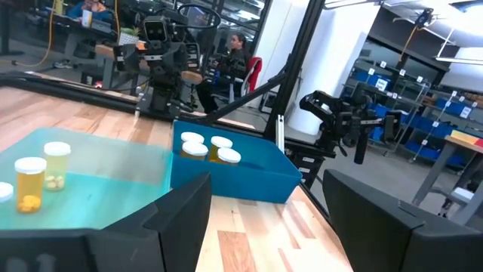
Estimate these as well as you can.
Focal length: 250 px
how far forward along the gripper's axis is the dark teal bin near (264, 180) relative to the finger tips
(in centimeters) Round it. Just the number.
31

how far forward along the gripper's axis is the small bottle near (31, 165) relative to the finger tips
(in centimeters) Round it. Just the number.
14

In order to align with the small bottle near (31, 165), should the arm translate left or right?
left

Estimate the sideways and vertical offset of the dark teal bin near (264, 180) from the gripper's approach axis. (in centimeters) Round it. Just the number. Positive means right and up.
[3, -17]

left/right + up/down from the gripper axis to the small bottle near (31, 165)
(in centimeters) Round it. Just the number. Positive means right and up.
[-25, -6]

